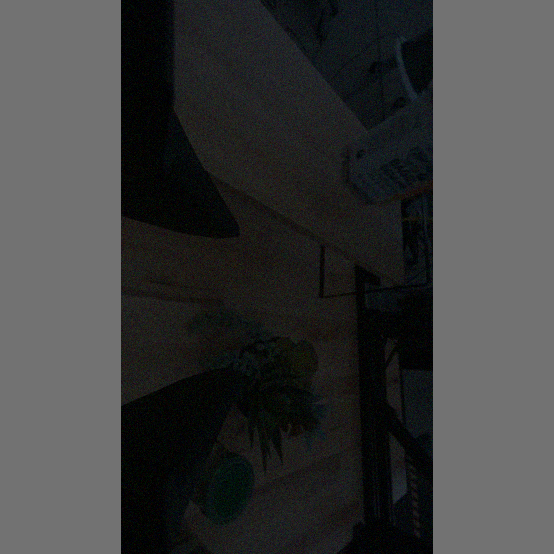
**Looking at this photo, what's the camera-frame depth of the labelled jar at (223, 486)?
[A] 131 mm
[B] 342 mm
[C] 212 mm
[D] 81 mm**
C

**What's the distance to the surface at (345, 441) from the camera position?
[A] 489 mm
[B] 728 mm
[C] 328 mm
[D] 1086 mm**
A

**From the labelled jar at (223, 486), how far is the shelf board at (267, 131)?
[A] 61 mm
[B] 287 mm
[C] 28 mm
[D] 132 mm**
B

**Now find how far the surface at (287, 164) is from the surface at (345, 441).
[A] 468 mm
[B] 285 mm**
A

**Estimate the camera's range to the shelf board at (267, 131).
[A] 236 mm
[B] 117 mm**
A

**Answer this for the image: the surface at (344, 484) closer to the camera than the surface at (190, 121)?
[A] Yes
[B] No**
B

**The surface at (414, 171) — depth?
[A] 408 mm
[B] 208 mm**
B

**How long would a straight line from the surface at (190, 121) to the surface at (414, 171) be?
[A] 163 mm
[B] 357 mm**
A

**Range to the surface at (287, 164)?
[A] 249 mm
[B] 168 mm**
A

